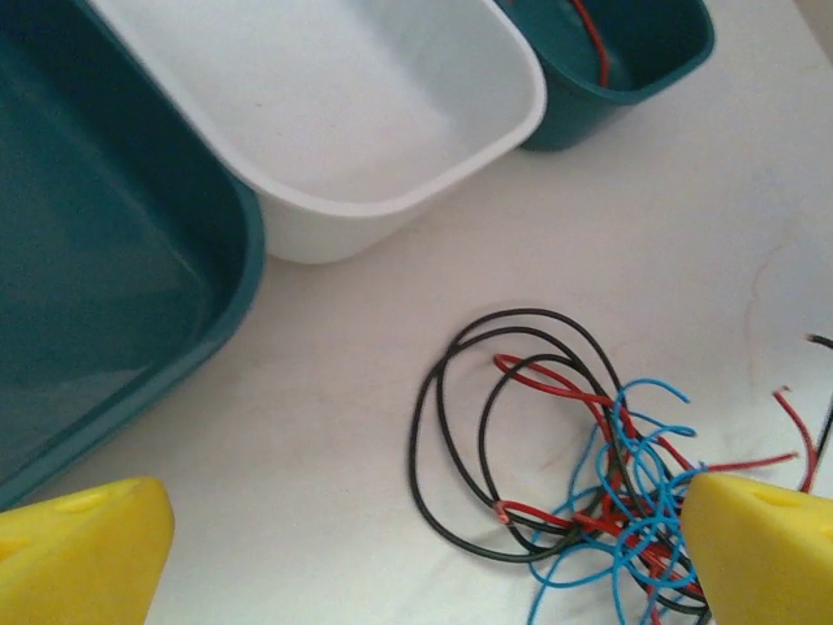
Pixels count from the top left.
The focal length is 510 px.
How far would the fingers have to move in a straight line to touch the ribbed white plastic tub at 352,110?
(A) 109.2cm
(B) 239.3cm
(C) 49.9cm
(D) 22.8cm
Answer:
D
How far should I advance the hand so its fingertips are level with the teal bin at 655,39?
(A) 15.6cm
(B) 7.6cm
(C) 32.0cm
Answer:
C
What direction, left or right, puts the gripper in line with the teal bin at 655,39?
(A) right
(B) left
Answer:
A
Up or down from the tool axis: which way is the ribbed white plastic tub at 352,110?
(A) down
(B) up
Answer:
B
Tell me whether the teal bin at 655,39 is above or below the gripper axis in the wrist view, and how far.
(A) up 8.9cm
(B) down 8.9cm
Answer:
A
